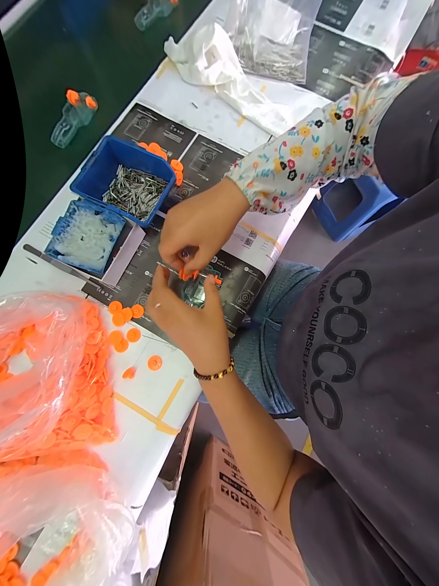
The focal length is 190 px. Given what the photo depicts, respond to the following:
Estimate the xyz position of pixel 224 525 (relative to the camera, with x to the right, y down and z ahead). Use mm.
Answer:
(14, 661, 535)

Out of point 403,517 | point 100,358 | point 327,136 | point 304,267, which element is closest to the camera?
point 403,517

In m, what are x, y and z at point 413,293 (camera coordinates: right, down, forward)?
(0.152, 0.001, 0.147)

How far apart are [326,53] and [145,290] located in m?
0.640

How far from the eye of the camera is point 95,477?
0.242m

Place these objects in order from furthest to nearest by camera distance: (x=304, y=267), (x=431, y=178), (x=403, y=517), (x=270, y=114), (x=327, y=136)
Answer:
(x=304, y=267), (x=270, y=114), (x=327, y=136), (x=431, y=178), (x=403, y=517)

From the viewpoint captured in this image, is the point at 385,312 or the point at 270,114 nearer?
the point at 385,312

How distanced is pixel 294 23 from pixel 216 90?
0.219 meters

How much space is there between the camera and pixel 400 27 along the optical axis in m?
0.426

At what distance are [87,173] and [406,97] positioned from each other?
15.97 inches

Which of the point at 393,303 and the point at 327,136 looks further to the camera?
the point at 327,136

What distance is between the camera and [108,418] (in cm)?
27.4

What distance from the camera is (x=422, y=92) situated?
0.560 feet

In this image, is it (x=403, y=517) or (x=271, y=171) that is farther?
(x=271, y=171)

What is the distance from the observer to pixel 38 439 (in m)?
0.243

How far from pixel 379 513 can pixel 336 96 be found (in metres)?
0.637

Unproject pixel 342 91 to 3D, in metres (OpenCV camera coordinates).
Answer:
(0.257, -0.420, 0.391)

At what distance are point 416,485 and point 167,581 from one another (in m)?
0.616

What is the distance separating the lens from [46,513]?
0.205 m

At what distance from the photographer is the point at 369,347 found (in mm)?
166

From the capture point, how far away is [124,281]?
0.322 metres

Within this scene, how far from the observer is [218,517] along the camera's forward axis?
21.41 inches

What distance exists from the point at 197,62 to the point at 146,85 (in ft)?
0.368
